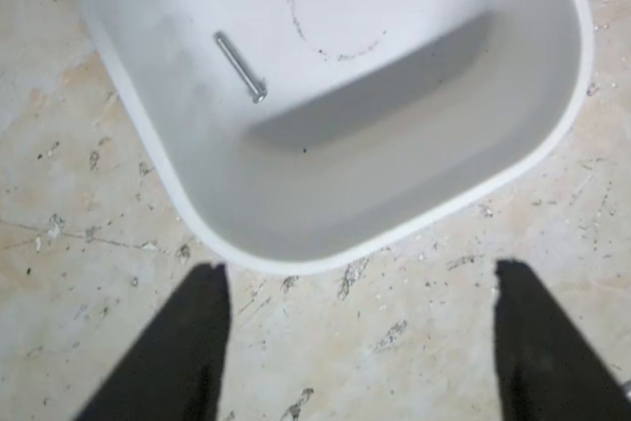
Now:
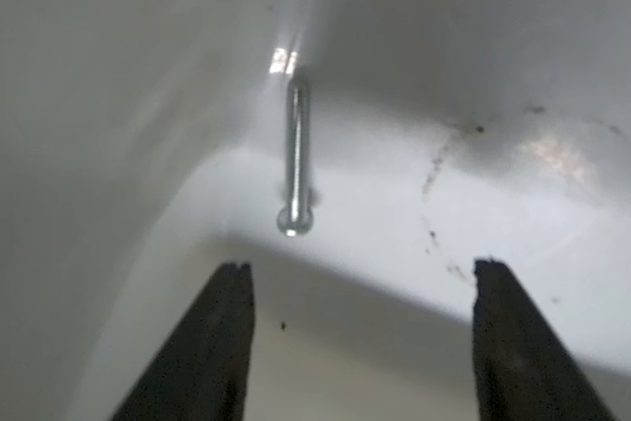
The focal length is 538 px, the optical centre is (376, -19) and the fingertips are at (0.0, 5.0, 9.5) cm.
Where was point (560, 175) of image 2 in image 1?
out of view
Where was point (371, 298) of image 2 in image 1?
[321, 101]
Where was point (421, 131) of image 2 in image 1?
[277, 14]
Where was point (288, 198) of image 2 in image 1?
[251, 91]
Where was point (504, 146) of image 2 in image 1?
out of view
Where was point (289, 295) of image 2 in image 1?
[289, 133]
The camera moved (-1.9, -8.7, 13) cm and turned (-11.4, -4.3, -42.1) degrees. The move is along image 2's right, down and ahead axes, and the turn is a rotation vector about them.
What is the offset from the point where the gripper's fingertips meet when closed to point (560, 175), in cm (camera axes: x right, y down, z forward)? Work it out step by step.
Match in image 1: out of view, so can't triangulate
Depth by eye: about 11.1 cm
Right of the camera: about 3.8 cm
Down from the camera: about 3.8 cm
Offset = (right, down, depth) - fingertips = (3.8, 3.8, 11.1) - (0.0, 5.0, 9.5) = (3.8, -1.2, 1.6) cm
Between the fingers? no
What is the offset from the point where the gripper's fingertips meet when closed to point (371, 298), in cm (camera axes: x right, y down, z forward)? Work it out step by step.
Match in image 1: (321, 101)
Lens distortion: small
Without the rotation = (321, 101) rotated by (11.4, 4.3, 42.1) degrees = (331, -51)
Disparity in y = -51 - 298 = -349 px
Pixels from centre = -51 - (-19) = -32 px
Depth = (focal length * move down - pixels from centre * move ahead) / disparity = (538 * (-8.7) - (-32) * 13) / (-349) = (-4680.6 - (-416)) / (-349) = -4264.6 / (-349) = 12.2 cm
Right of the camera: about -0.1 cm
Down from the camera: about 6.7 cm
Offset = (right, down, depth) - fingertips = (-0.1, 6.7, 12.2) - (0.0, 5.0, 9.5) = (-0.1, 1.7, 2.7) cm
Between the fingers? no
